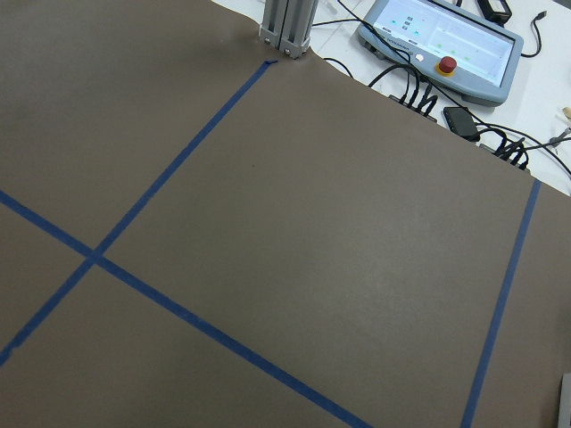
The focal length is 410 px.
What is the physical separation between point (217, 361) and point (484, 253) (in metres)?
0.331

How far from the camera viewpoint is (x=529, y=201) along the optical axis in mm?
542

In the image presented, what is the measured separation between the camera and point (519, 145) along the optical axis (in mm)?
630

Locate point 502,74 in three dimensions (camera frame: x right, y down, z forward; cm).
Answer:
(40.6, -26.0, 77.4)

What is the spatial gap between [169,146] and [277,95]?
6.41 inches

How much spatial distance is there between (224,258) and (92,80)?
0.932ft

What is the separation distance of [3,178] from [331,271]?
35.9 centimetres

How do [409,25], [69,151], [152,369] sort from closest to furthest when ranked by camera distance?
[152,369], [69,151], [409,25]

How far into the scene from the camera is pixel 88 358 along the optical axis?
36.5 centimetres

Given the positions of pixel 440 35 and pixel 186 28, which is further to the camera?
pixel 440 35

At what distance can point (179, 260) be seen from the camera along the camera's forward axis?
421 millimetres

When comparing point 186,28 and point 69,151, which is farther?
point 186,28

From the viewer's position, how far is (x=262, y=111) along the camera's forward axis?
533 mm

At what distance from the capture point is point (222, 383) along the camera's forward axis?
14.75 inches

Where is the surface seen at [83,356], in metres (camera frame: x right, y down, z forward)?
(-0.180, 0.127, 0.365)

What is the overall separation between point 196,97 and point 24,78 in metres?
0.203

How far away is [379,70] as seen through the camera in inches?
29.97

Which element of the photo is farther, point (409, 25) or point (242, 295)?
point (409, 25)

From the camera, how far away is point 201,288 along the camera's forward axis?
0.412m

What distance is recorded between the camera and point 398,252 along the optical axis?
0.471m

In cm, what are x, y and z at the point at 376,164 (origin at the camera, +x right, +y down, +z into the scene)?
(11.4, -6.1, 52.6)

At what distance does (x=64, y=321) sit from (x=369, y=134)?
16.18 inches

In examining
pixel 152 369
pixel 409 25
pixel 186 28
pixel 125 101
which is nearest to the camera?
pixel 152 369
